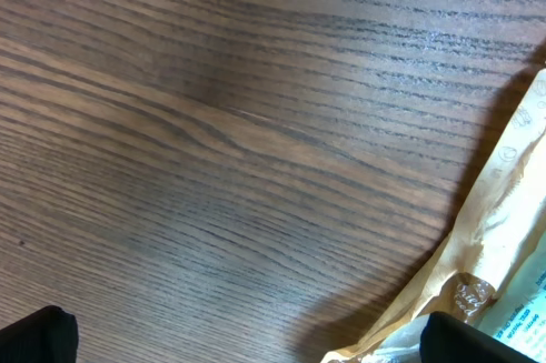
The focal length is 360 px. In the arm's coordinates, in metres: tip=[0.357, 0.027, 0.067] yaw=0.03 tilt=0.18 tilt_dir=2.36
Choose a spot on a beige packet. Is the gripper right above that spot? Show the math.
Beige packet: pixel (544, 161)
Where the gripper would land: (263, 223)
Error right in the picture ≈ 0.100 m
Error up in the picture ≈ 0.035 m
Picture right, in the arm's axes = (cos(yaw), sin(yaw)) = (cos(0.03), sin(0.03)) = (1.000, 0.030)
Picture up, in the arm's axes = (-sin(yaw), cos(yaw)) = (-0.030, 1.000)
Move = error right × picture right + error up × picture up = 0.100 × (1.000, 0.030) + 0.035 × (-0.030, 1.000) = (0.099, 0.038) m
New position = tip + move = (0.357, 0.027) + (0.099, 0.038) = (0.456, 0.065) m
Length of the move = √(0.099² + 0.038²) = 0.106 m
Lined up (within 0.02 m)? 0.106 ≥ 0.02, so no
